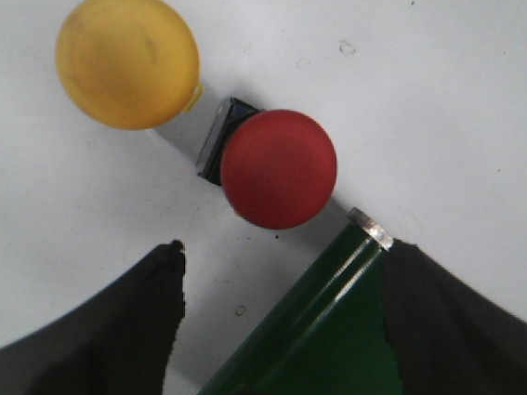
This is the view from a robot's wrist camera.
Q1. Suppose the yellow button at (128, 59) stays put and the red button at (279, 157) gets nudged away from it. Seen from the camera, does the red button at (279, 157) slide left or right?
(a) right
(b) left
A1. (a) right

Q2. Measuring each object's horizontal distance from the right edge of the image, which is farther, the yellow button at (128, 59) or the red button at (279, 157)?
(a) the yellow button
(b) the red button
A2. (a) the yellow button

